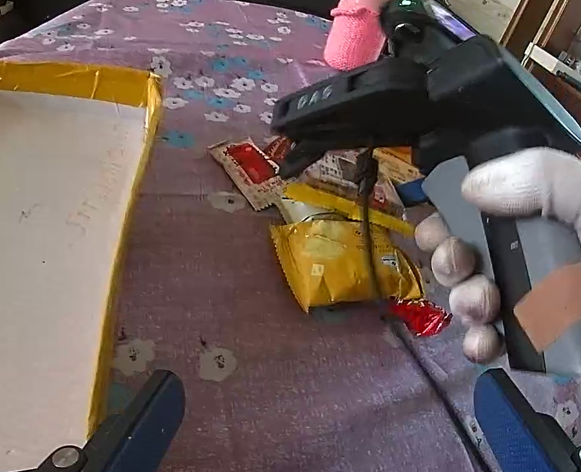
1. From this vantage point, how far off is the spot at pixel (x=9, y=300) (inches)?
6.3 in
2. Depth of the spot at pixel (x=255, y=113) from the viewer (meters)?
0.361 m
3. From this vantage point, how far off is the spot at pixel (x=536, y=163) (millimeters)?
111 mm
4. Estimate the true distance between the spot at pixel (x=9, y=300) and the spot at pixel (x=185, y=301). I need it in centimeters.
9.5 cm
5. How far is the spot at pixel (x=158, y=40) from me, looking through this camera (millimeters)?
459 mm
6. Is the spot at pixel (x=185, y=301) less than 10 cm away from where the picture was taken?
No
